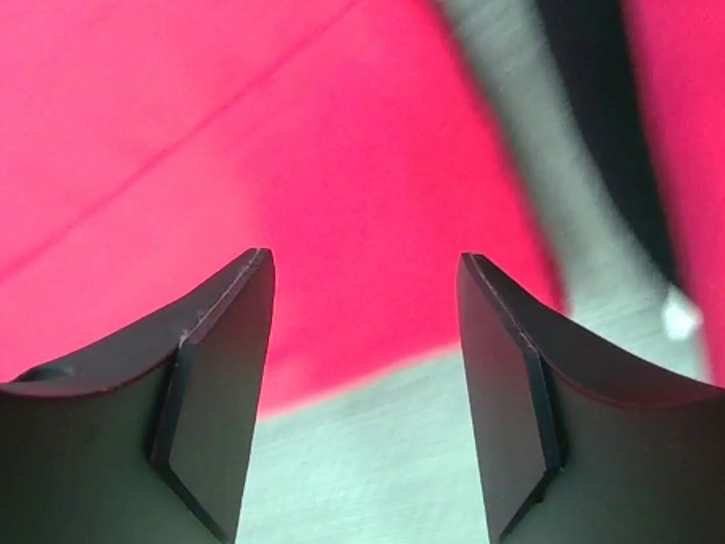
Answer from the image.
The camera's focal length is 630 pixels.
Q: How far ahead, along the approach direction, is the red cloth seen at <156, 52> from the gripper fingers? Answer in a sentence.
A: Only counting the approach direction, the red cloth seen at <156, 52> is forward of the fingertip plane by 146 mm.
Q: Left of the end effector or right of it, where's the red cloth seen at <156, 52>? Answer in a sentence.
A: To line up with the red cloth seen at <156, 52>, the gripper must shift left.
